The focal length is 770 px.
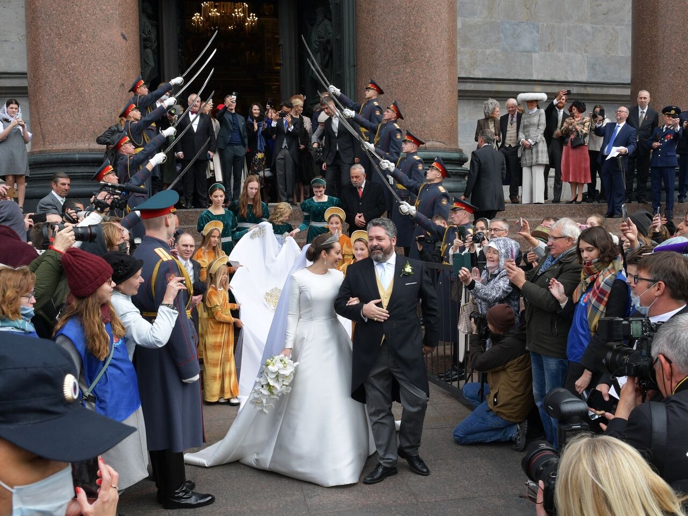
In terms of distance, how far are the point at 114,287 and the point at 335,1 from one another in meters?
11.1

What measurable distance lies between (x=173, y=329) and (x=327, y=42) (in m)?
11.2

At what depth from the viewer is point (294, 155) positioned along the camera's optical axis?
1343cm

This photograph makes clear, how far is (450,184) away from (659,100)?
4.59m

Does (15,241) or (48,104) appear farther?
(48,104)

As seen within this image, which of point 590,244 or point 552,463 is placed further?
point 590,244

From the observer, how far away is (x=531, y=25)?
60.8 feet

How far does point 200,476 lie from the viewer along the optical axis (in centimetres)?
595

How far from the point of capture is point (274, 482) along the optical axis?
19.1ft

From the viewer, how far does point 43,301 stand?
205 inches

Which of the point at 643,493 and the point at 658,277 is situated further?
the point at 658,277

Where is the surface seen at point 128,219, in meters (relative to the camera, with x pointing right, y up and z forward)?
(-1.96, 0.35, 7.00)

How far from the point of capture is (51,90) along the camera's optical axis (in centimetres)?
1080

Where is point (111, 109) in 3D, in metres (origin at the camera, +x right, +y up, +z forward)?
(-3.34, 2.13, 11.06)

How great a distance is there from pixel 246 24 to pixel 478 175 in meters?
13.2

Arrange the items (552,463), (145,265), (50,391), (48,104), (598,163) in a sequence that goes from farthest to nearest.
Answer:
(598,163) → (48,104) → (145,265) → (552,463) → (50,391)

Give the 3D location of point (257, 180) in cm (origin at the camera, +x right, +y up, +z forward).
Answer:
(-119, 106, 1055)

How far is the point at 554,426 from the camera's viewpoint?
598 cm

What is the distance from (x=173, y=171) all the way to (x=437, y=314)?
816cm

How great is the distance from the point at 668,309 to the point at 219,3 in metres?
20.8

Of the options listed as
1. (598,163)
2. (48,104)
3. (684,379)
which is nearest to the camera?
(684,379)

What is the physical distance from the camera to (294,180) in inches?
535

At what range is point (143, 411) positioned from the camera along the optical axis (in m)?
5.21
